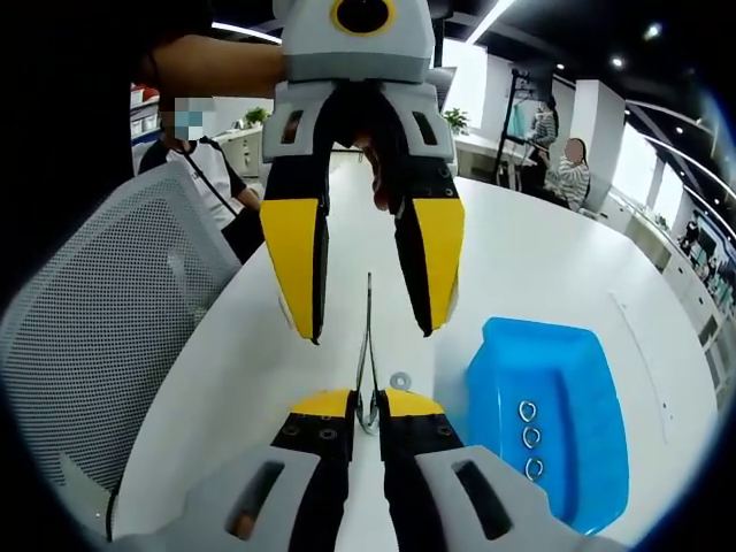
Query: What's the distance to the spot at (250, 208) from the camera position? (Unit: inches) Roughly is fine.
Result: approximately 33 in
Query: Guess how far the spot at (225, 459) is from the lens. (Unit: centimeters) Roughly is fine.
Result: approximately 11 cm
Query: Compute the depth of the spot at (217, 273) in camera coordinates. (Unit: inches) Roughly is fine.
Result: approximately 10 in
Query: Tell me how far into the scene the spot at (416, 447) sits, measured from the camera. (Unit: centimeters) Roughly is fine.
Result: approximately 6 cm
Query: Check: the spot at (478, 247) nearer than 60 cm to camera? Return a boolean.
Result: true
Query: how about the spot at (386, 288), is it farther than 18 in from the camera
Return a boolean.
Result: false
